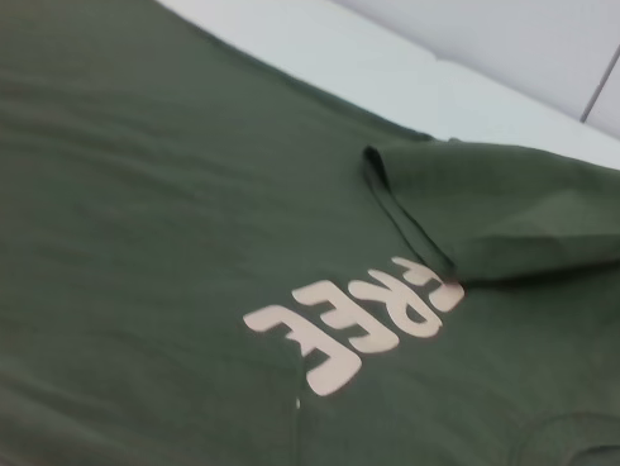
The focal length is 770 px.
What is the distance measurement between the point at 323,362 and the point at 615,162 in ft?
1.850

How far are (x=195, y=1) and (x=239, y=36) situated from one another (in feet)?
0.300

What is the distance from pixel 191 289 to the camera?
37.0 cm

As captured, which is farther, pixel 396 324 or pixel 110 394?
pixel 396 324

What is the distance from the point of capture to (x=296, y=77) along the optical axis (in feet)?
2.302

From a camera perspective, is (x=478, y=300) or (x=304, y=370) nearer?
(x=304, y=370)

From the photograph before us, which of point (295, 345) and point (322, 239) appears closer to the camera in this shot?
point (295, 345)

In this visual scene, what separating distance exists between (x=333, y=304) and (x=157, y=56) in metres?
0.338

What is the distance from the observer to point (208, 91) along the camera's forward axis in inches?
24.06

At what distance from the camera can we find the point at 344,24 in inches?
37.92

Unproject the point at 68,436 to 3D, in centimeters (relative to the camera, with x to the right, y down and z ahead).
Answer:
(-8.4, 7.1, 26.7)

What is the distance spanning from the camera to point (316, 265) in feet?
1.403

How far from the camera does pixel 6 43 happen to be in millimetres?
561

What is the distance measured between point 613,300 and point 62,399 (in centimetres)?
35.3

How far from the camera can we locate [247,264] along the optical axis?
405mm

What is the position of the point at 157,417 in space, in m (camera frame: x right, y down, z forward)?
(-0.058, 0.071, 0.293)

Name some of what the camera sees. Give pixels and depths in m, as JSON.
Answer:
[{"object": "shirt", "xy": [125, 203], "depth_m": 0.419}]

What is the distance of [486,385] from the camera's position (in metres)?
0.382
